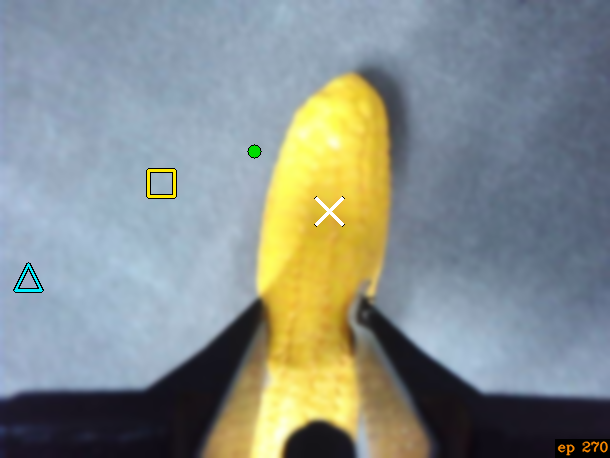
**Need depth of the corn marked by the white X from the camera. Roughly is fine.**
0.12 meters

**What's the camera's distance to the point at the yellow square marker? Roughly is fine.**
0.16 meters

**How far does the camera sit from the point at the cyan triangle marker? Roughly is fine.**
0.17 meters

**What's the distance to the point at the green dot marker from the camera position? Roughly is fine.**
0.15 meters

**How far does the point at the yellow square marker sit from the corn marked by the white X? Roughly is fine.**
0.07 meters

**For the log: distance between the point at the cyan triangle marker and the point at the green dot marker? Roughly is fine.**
0.11 meters

